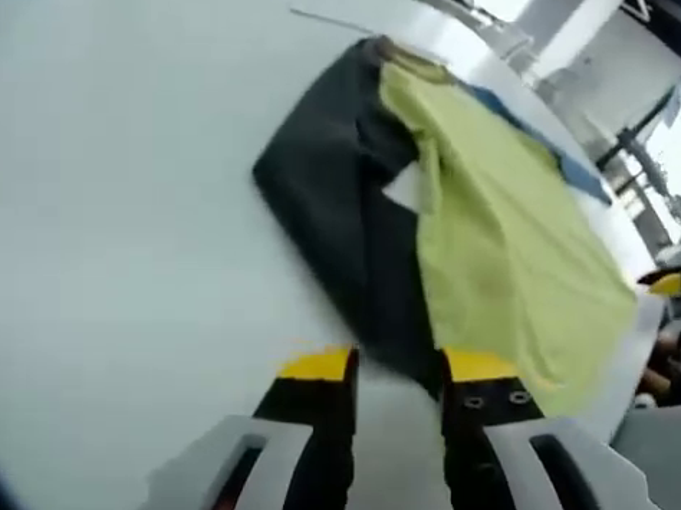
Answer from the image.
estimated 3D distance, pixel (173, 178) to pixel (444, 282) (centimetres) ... 15.4
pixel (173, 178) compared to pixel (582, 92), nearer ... pixel (173, 178)
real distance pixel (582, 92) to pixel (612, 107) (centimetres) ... 53.3
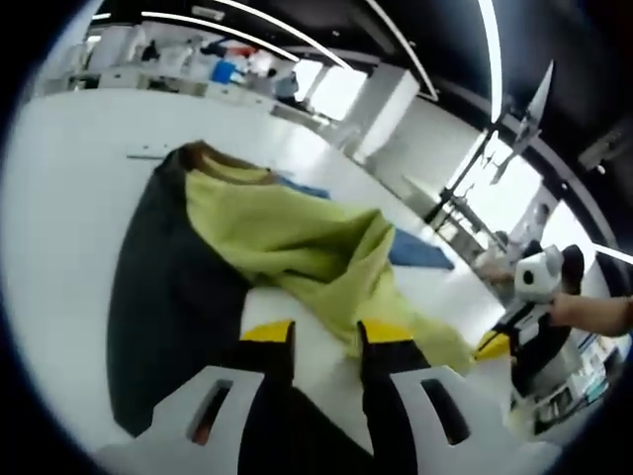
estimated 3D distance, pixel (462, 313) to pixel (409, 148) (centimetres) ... 456.4
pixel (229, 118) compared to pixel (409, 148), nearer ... pixel (229, 118)
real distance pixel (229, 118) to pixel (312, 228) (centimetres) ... 53.2
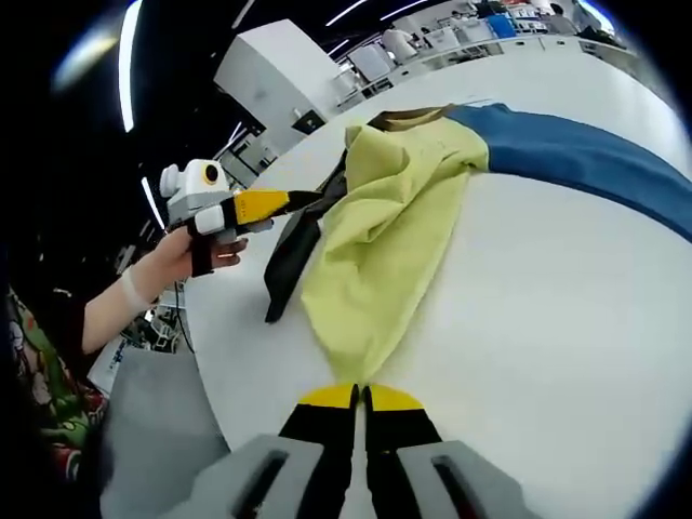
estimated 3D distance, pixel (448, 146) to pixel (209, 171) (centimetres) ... 26.6
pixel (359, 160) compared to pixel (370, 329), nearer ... pixel (370, 329)
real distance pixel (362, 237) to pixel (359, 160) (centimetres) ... 8.8
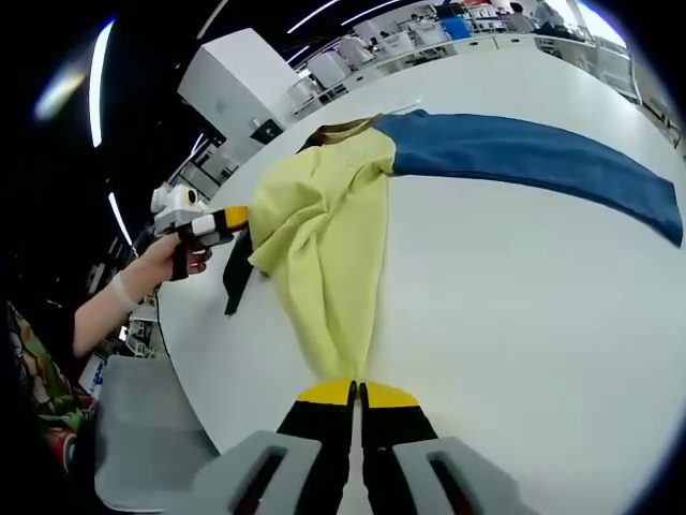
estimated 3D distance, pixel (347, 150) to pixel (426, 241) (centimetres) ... 22.8
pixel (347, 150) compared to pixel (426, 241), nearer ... pixel (426, 241)
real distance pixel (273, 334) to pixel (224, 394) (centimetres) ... 9.7
